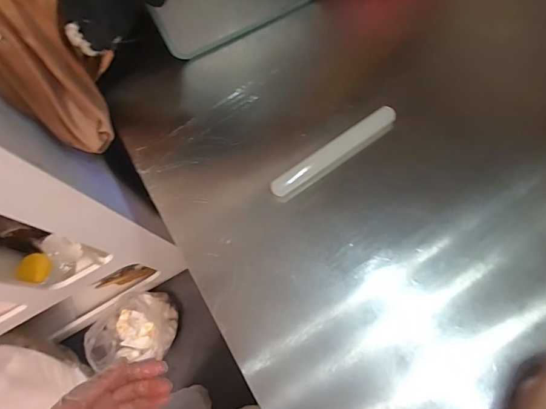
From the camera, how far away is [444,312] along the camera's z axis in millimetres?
1822

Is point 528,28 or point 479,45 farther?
point 479,45

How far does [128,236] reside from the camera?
112.7 centimetres

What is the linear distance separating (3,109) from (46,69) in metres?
0.097

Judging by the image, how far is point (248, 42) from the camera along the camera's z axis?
0.699 meters

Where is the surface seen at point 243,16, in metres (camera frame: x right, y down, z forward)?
(-0.050, -0.334, 0.667)

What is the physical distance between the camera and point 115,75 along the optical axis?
0.683 m

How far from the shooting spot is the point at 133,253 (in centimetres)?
119.6

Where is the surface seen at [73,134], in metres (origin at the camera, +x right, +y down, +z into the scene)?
(-0.325, -0.115, 0.641)

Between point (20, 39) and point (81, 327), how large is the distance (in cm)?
108.0

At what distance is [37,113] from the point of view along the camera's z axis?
61.4 cm

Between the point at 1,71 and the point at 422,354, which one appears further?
the point at 422,354

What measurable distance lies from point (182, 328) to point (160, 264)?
9.71 inches

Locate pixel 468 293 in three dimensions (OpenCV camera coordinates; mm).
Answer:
(920, 419, 1669)

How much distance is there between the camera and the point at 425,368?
1925 millimetres

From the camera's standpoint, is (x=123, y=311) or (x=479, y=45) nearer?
(x=479, y=45)

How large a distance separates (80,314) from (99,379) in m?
1.194

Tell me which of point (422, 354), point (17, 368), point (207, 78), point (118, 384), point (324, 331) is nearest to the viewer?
point (118, 384)

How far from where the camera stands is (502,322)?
149.7 cm

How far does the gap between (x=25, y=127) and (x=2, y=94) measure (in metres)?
0.054

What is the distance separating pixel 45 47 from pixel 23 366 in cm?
97.3

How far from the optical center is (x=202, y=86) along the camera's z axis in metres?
0.702

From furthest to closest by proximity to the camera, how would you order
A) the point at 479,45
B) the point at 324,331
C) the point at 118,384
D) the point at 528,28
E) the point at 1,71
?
1. the point at 324,331
2. the point at 479,45
3. the point at 528,28
4. the point at 1,71
5. the point at 118,384
